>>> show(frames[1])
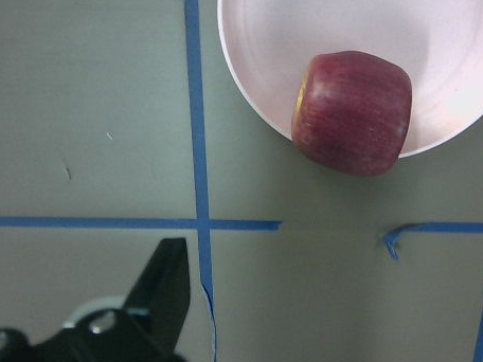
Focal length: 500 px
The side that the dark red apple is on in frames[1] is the right.
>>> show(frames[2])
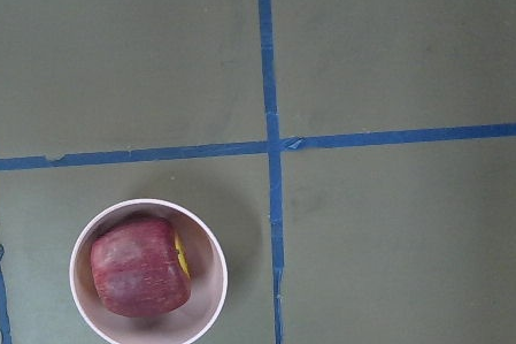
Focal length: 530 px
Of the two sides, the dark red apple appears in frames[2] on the left.
